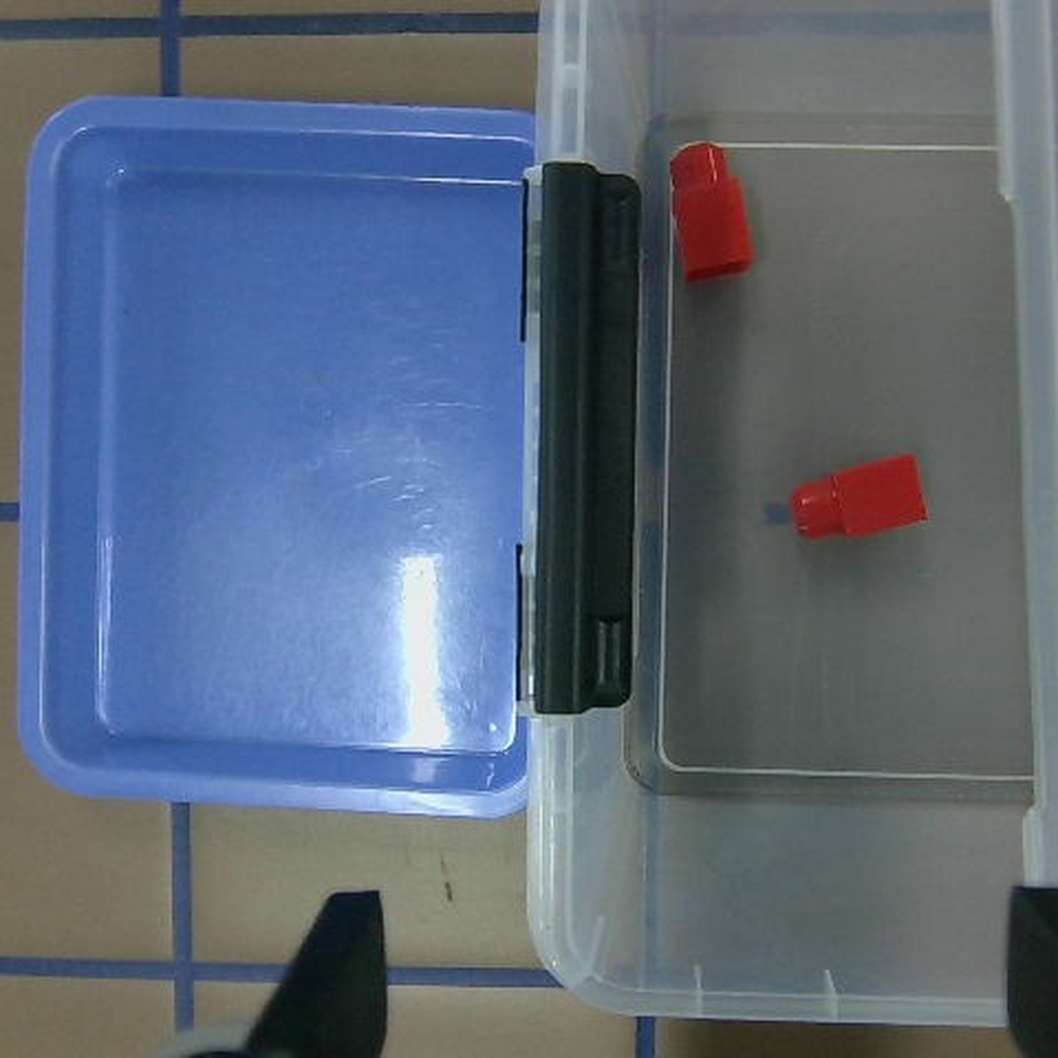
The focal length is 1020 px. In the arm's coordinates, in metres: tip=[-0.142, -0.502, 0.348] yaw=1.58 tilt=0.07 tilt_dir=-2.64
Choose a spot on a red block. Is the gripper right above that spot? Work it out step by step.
Red block: at (873, 497)
Spot straight below the gripper: (670, 615)
Error right in the picture: about 0.093 m
Error up in the picture: about 0.058 m
Picture right, in the arm's axes = (cos(yaw), sin(yaw)) = (cos(1.58), sin(1.58)) = (-0.009, 1.000)
Picture up, in the arm's axes = (-sin(yaw), cos(yaw)) = (-1.000, -0.009)
Move = error right * picture right + error up * picture up = 0.093 * (-0.009, 1.000) + 0.058 * (-1.000, -0.009) = (-0.059, 0.092) m
New position = tip + move = (-0.142, -0.502) + (-0.059, 0.092) = (-0.201, -0.410) m
Distance to move = sqrt((-0.059)^2 + 0.092^2) = 0.109 m
Lined up (within 0.02 m)? 0.109 >= 0.02, so no
